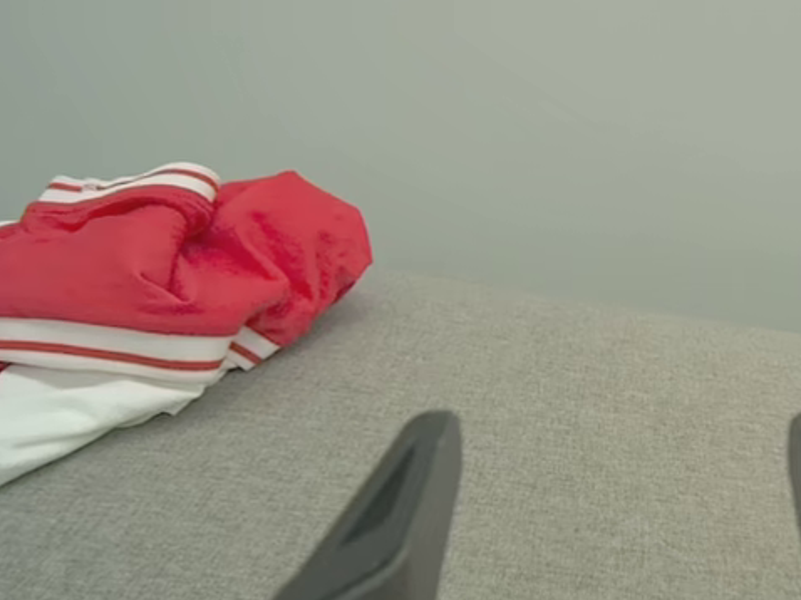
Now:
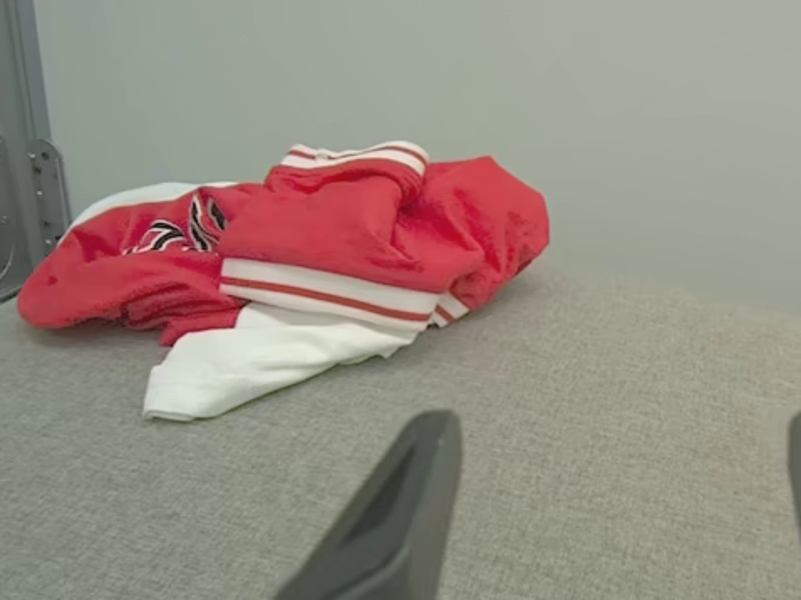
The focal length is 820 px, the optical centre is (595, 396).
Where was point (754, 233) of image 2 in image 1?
[624, 225]
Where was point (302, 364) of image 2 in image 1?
[65, 435]
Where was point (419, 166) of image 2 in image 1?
[207, 189]
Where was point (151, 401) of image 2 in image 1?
out of view
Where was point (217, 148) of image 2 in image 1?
[33, 177]
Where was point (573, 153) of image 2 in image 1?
[426, 154]
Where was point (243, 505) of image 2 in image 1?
out of view
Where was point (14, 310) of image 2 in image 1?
out of view
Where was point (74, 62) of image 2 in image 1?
out of view
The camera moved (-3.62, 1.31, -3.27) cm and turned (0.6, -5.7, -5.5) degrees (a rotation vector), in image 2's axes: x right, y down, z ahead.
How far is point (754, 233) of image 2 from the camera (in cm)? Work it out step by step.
Same point in image 1: (624, 225)
Lens distortion: small
Corrected for the turn = (624, 225) rotated by (-0.6, 5.7, 5.5) degrees = (722, 240)
Parallax in x = 722 - 754 = -32 px
Pixels from centre = 722 - 595 = 127 px
Depth = (focal length * move right - pixels from centre * move ahead) / parallax = (820 * (-3.62) - 127 * (-3.27)) / (-32) = (-2968.4 - (-415.29)) / (-32) = -2553.11 / (-32) = 79.8 cm
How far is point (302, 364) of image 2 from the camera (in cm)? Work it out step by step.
Same point in image 1: (65, 435)
Lens distortion: small
Corrected for the turn = (65, 435) rotated by (-0.6, 5.7, 5.5) degrees = (172, 397)
Parallax in x = 172 - 302 = -130 px
Pixels from centre = 172 - 595 = -423 px
Depth = (focal length * move right - pixels from centre * move ahead) / parallax = (820 * (-3.62) - (-423) * (-3.27)) / (-130) = (-2968.4 - 1383.21) / (-130) = -4351.61 / (-130) = 33.5 cm
